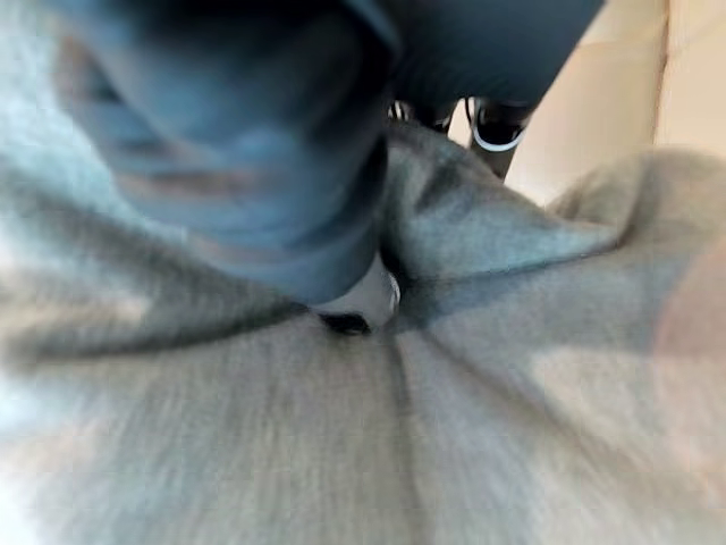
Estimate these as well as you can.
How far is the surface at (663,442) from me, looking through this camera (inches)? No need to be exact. 3 inches
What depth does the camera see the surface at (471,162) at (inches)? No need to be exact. 4 inches
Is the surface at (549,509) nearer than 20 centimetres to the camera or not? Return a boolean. true
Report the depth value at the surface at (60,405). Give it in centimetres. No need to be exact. 8 centimetres
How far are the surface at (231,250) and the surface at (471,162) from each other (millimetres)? 66 millimetres
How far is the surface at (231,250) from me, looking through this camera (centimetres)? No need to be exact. 7 centimetres
